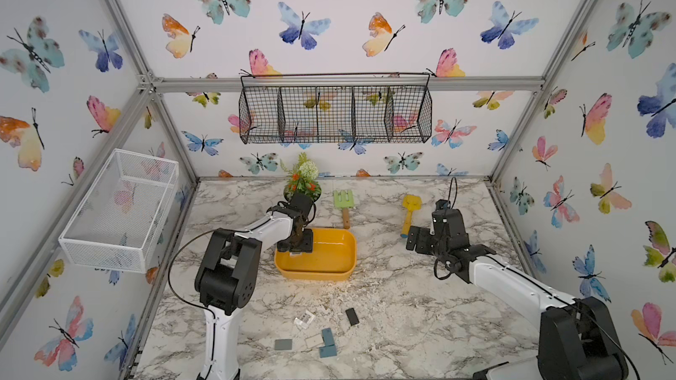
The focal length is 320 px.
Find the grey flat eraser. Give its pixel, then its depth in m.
(279, 344), 0.848 m
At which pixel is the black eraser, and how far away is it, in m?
(350, 312), 0.897 m
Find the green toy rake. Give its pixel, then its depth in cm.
(343, 199), 117.1 cm
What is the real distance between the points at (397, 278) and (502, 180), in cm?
63.0
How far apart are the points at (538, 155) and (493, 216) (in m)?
0.243
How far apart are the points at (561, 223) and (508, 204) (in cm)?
28.4
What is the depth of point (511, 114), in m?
1.050
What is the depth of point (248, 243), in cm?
56.8
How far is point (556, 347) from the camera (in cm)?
44.0
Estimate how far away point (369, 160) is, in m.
1.215
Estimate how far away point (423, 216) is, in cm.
112.2
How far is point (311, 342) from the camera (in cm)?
84.4
